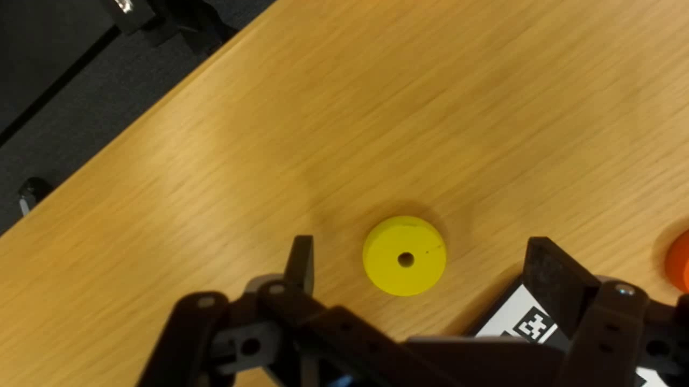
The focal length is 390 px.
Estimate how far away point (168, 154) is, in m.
0.165
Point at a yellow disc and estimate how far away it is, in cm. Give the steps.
Location: (387, 271)
Endpoints: (362, 256), (446, 256)
Size in the image = 446 - 362 = 84 px
Real size ≈ 3.7 cm
Depth = focal length × real size / size in the image = 390 × 3.7 / 84 = 17.2 cm
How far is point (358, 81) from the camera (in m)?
0.157
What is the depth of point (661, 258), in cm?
18.3
